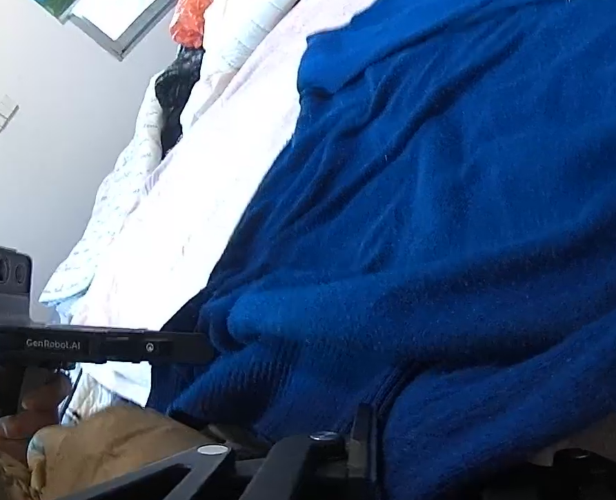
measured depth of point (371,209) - 263 millimeters
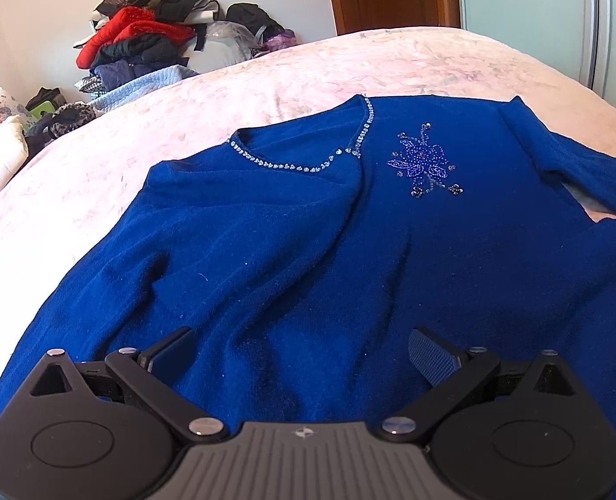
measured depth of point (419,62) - 488 millimeters
